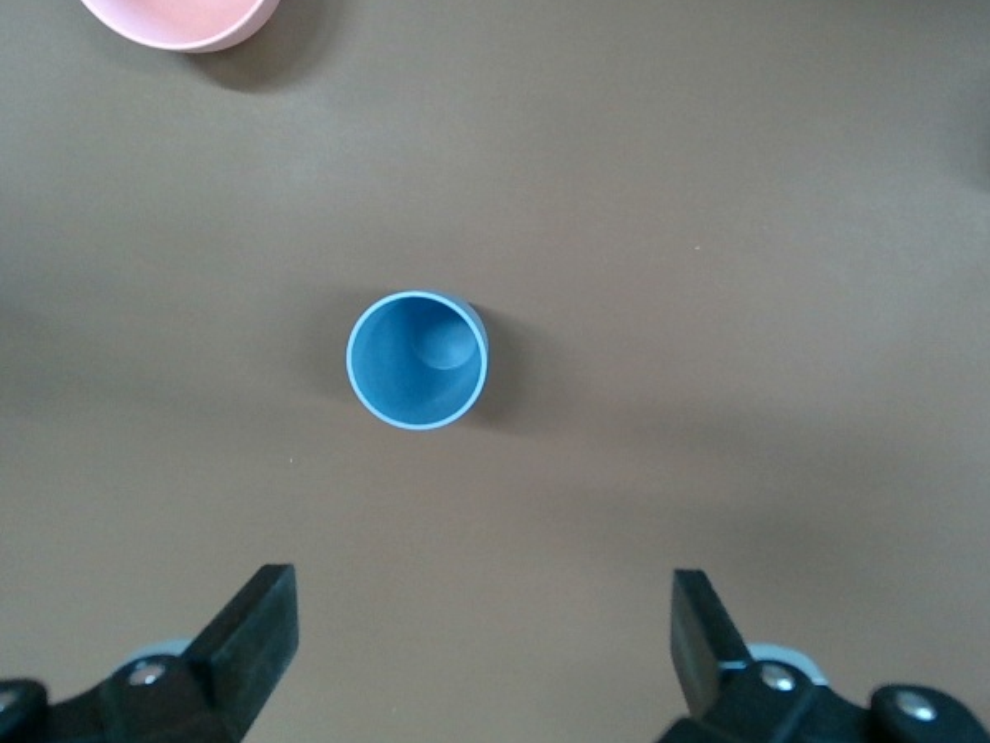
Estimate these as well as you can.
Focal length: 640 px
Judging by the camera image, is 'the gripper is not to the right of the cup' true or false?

false

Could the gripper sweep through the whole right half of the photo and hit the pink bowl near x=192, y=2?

no

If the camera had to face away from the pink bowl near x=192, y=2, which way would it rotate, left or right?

right

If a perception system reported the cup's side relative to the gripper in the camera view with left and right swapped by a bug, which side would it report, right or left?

right

